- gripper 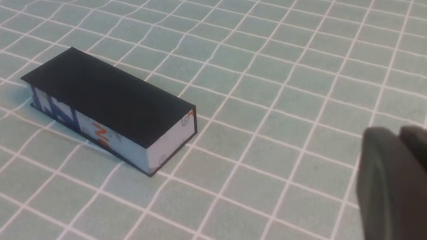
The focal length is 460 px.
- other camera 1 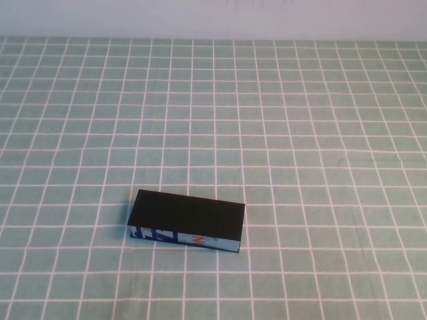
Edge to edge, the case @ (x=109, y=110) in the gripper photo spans 76 millimeters.
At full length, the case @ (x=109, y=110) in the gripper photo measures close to 173 millimeters.
